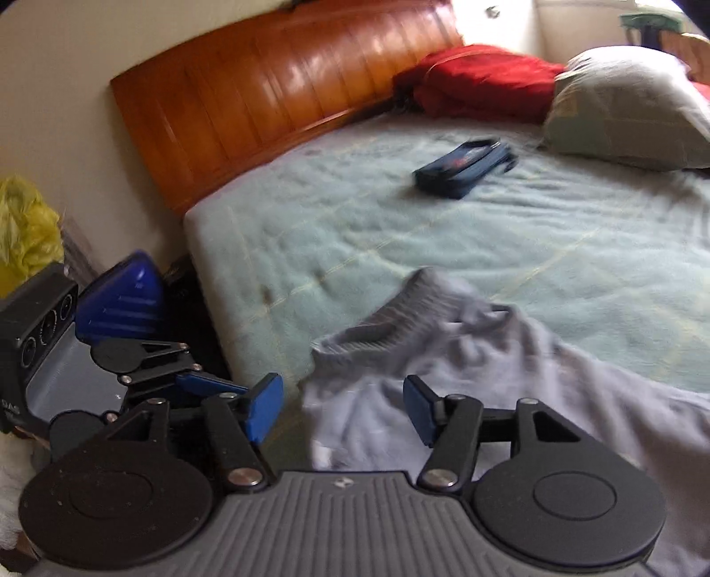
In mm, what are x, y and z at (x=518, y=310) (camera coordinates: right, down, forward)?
(135, 4, 231)

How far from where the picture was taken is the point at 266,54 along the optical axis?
0.859 metres

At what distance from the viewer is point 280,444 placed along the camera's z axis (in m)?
0.236

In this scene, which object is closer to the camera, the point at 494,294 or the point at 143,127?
the point at 494,294

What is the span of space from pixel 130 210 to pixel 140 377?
42.44 inches

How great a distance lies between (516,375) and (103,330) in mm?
870

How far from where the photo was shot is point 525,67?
0.721m

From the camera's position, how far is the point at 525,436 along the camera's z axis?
0.215 feet

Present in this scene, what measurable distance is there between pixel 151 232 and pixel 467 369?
1.211m

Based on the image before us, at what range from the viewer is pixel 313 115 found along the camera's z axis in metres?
1.026

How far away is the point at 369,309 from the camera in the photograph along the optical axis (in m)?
0.308

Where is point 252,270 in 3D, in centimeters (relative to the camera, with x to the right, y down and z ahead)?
(-12.6, -4.7, 43.8)

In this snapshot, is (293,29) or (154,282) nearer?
(154,282)

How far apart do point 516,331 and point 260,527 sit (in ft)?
0.729

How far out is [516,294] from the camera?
0.269 metres

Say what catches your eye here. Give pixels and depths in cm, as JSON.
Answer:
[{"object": "wooden headboard", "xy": [275, 102], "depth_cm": 95.0}]

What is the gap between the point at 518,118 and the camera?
0.652m

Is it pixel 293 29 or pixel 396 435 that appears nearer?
pixel 396 435
